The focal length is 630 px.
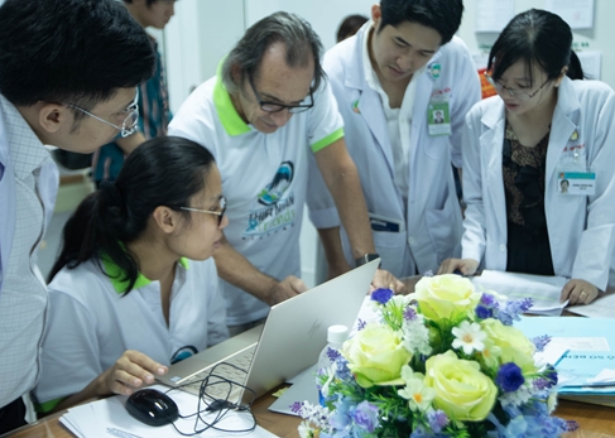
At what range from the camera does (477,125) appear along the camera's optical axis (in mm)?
2089

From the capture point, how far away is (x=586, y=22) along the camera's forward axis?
2.95 metres

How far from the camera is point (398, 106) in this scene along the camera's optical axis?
2288 mm

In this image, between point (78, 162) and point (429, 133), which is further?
point (78, 162)

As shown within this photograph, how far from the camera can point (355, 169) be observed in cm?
207

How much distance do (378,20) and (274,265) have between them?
0.89 m

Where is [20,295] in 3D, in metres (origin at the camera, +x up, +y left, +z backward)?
(-0.14, 0.53, -1.20)

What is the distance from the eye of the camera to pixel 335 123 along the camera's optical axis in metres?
2.05

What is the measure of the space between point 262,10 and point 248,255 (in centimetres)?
273

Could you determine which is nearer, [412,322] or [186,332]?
[412,322]

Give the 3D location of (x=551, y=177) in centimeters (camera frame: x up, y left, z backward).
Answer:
(13, -76, -191)

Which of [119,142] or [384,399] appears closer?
[384,399]

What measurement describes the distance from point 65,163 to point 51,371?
5.38ft

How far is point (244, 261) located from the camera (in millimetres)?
1827

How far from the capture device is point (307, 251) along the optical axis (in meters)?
4.46

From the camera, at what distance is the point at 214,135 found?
6.00ft

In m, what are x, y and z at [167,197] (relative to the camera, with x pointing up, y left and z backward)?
(0.05, 0.34, -1.55)

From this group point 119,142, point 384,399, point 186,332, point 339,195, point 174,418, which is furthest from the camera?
point 119,142

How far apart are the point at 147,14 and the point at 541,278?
6.56 feet

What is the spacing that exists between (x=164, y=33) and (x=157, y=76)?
3.15ft

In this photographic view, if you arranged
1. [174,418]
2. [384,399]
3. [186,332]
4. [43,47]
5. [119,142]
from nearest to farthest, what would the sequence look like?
[384,399] < [43,47] < [174,418] < [186,332] < [119,142]

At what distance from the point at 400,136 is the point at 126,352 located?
4.38 feet

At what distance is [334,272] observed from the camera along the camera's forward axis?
2.29 metres
